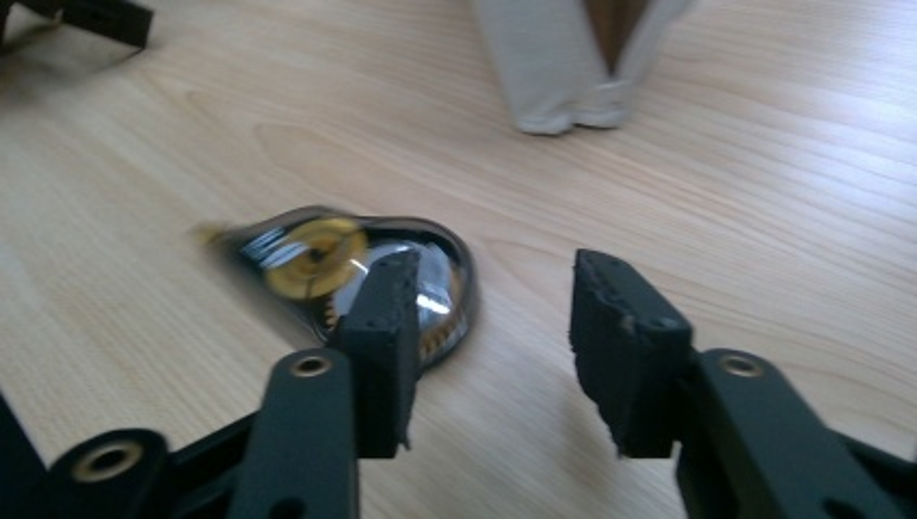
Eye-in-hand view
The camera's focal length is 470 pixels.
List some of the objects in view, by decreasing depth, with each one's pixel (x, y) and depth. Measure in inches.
1. beige fabric pouch: [554, 74]; 6.2 in
2. black plastic part: [630, 347]; 3.4 in
3. black plastic part: [379, 336]; 3.2 in
4. black plastic part: [120, 474]; 2.4 in
5. black plastic part: [299, 461]; 2.4 in
6. black plastic part: [777, 457]; 2.4 in

